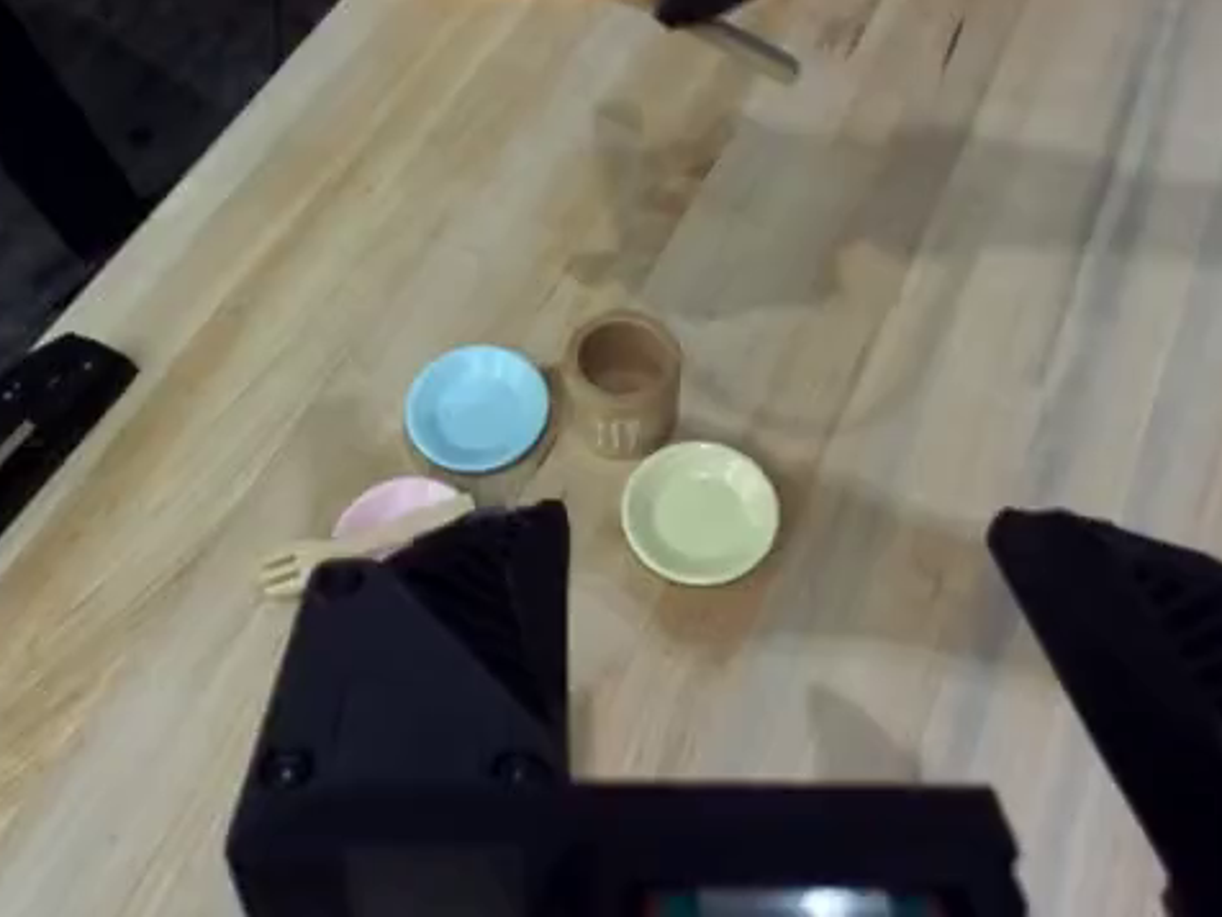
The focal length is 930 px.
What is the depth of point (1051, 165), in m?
0.579
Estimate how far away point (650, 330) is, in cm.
47.2
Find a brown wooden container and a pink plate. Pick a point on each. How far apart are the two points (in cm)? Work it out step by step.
Brown wooden container: at (619, 368), depth: about 48.9 cm
Pink plate: at (404, 494), depth: about 49.4 cm
Gap across the image: about 13.1 cm
Depth gap = 49.4 - 48.9 = 0.5 cm
Total distance = sqrt(gap across the image^2 + depth gap^2) = sqrt(13.1^2 + 0.5^2) = 13.1 cm
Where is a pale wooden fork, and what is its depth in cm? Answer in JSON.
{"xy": [283, 571], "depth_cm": 48.5}
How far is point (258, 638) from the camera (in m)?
0.474
